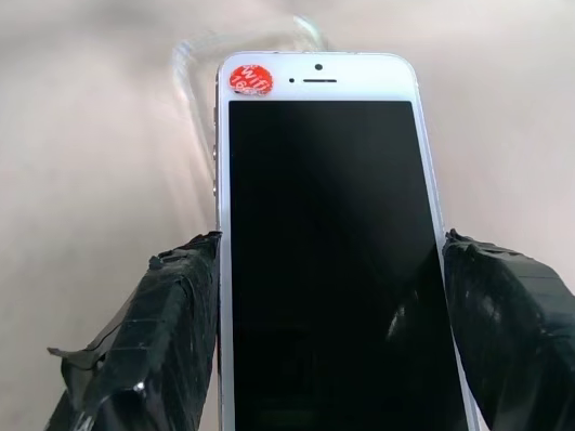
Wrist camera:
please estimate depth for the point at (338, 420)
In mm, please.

86 mm

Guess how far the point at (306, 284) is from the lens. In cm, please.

9.5 cm

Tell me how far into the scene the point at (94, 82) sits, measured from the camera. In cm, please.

15.8 cm

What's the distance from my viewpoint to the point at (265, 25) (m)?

0.174 m

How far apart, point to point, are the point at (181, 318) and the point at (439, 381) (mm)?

57 mm

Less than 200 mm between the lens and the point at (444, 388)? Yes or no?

yes

